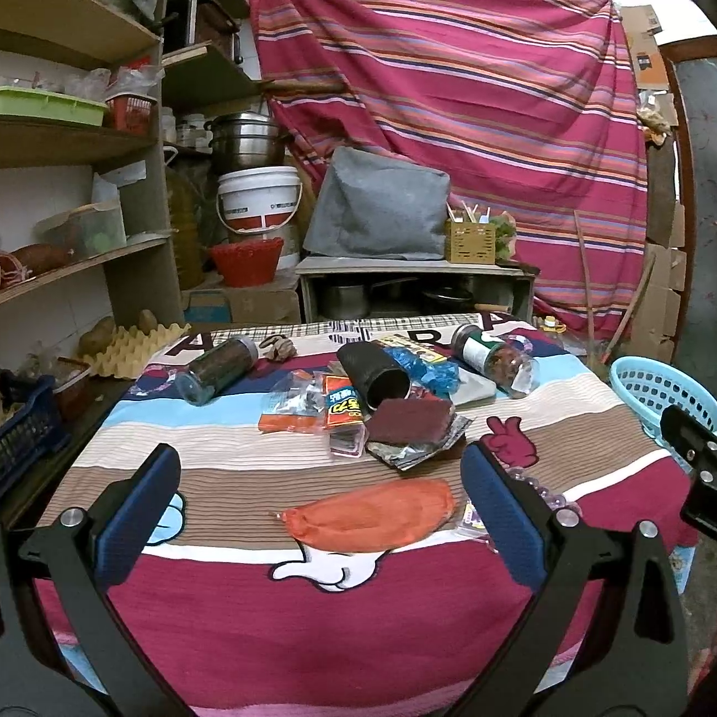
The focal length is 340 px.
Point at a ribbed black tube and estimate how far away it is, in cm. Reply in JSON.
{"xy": [374, 369], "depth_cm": 36.1}
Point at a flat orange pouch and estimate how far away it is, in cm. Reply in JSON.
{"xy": [369, 520], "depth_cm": 24.8}
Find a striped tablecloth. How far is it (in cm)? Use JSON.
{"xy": [231, 469], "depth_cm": 32.5}
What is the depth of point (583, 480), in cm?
23.7
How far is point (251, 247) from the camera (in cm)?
93.3
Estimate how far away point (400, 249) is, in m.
1.024
